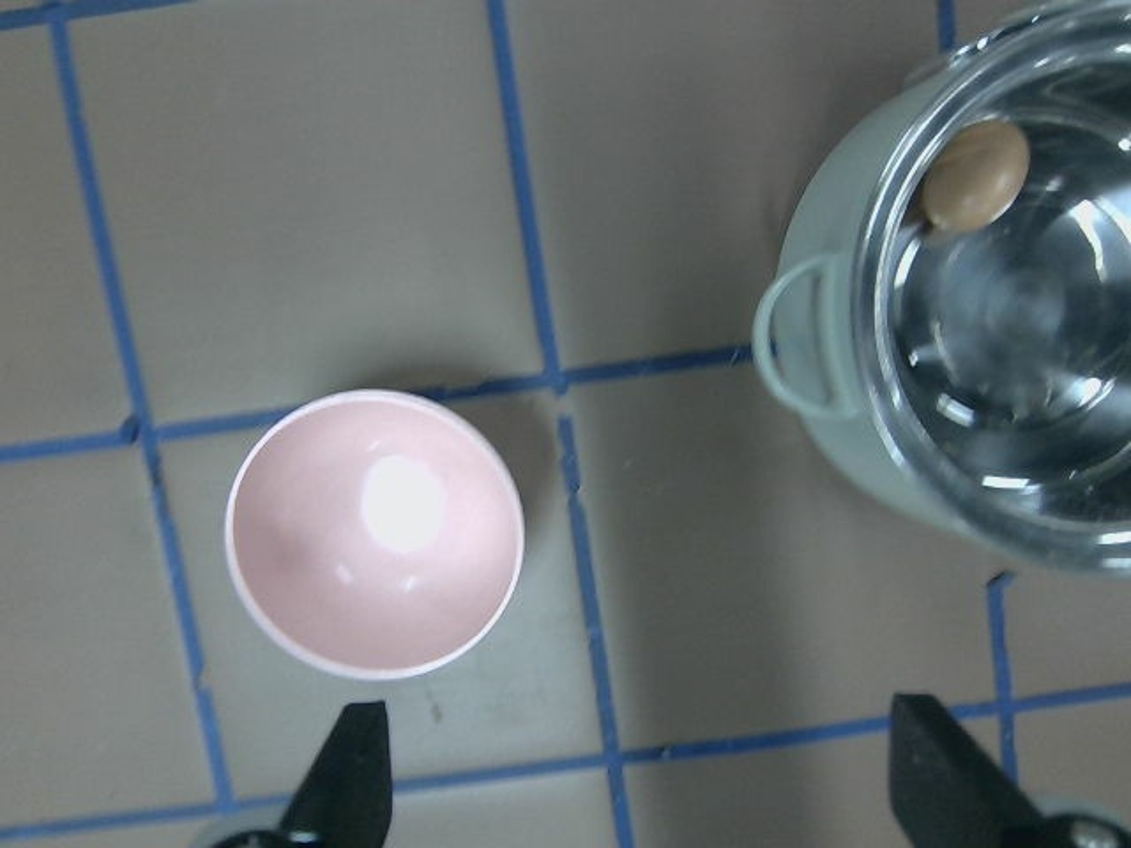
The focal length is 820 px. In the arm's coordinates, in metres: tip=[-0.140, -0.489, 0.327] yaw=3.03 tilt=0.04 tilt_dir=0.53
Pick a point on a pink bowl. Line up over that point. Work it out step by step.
Pink bowl: pixel (375, 522)
Going straight down, the gripper lands at: (609, 451)
Gap right in the picture ~ -0.137 m
Gap up in the picture ~ -0.038 m
Picture right, in the arm's axes = (cos(yaw), sin(yaw)) = (cos(3.03), sin(3.03)) = (-0.994, 0.111)
Picture up, in the arm's axes = (-sin(yaw), cos(yaw)) = (-0.111, -0.994)
Move = gap right * picture right + gap up * picture up = -0.137 * (-0.994, 0.111) + (-0.038) * (-0.111, -0.994) = (0.140, 0.023) m
Target = tip + move = (-0.140, -0.489) + (0.140, 0.023) = (0.000, -0.466) m
Distance to move = sqrt(0.140**2 + 0.023**2) = 0.142 m
Lined up before the move (within 0.02 m)? 0.142 >= 0.02, so no
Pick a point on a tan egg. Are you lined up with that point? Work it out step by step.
Tan egg: pixel (976, 177)
Going straight down, the gripper lands at: (609, 451)
Gap right in the picture ~ 0.180 m
Gap up in the picture ~ 0.145 m
Picture right, in the arm's axes = (cos(yaw), sin(yaw)) = (cos(3.03), sin(3.03)) = (-0.994, 0.111)
Picture up, in the arm's axes = (-sin(yaw), cos(yaw)) = (-0.111, -0.994)
Move = gap right * picture right + gap up * picture up = 0.180 * (-0.994, 0.111) + 0.145 * (-0.111, -0.994) = (-0.195, -0.124) m
Target = tip + move = (-0.140, -0.489) + (-0.195, -0.124) = (-0.335, -0.613) m
Distance to move = sqrt((-0.195)**2 + (-0.124)**2) = 0.231 m
Lined up (within 0.02 m)? 0.231 >= 0.02, so no
